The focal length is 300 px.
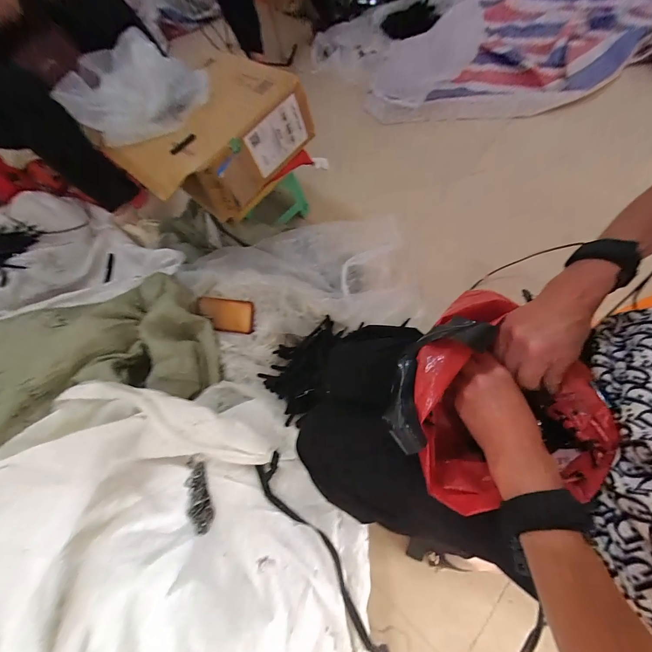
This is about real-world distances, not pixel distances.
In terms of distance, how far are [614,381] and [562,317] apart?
0.10 meters

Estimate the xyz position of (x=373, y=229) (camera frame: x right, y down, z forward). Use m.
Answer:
(0.130, -0.264, 0.832)

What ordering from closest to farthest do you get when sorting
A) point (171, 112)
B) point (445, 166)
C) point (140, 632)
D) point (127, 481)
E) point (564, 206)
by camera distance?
point (140, 632)
point (127, 481)
point (171, 112)
point (445, 166)
point (564, 206)

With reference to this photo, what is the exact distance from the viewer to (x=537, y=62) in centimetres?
99.4

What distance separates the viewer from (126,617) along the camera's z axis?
1.506 feet

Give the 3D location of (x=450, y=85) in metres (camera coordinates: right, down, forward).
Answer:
(0.429, -0.828, 1.035)

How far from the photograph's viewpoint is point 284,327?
735 millimetres

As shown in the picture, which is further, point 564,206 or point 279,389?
point 564,206

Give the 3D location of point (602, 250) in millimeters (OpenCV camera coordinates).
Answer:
(282, -77, 307)

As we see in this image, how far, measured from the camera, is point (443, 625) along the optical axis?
1.873 ft

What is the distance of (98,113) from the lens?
2.167 feet

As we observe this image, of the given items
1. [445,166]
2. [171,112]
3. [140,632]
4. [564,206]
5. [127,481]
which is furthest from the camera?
[564,206]

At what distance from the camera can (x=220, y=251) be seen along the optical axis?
2.648 ft

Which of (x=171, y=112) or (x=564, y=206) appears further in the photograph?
(x=564, y=206)

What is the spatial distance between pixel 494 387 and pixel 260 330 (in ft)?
1.76

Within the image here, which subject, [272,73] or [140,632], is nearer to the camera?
[140,632]

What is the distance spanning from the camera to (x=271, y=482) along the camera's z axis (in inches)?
21.75

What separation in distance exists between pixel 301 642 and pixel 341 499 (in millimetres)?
276

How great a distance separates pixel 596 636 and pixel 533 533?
0.06 m

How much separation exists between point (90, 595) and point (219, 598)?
20.3 centimetres

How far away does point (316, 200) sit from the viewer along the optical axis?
1.17m

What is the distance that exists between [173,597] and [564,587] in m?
0.55

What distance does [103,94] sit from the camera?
0.67 meters
